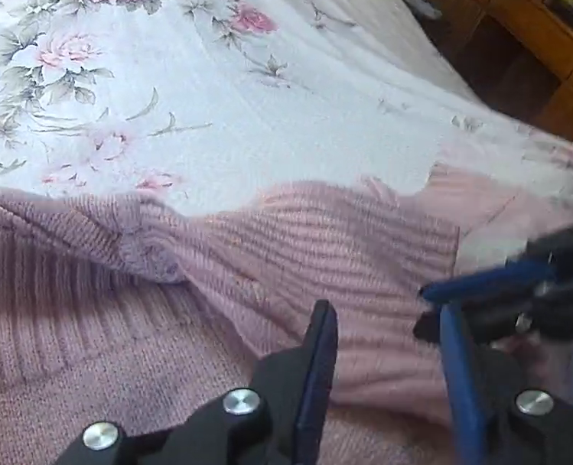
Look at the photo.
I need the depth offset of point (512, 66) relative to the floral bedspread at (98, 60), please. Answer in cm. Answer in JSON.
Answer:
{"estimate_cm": 155.8}
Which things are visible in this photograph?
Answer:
A pink knitted garment, a white floral fabric and dark gripper fingers are visible.
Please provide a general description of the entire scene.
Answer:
A pink ribbed knitted garment lies in folds on a white fabric surface decorated with pink flowers and grey-green leaves. Dark gripper fingers with shiny round fasteners extend into the view from the bottom and the right. A brown area is visible in the upper right corner.
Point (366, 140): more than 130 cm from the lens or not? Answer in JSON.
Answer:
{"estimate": false}
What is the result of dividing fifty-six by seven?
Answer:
Eight.
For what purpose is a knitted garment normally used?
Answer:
Wearing for warmth.
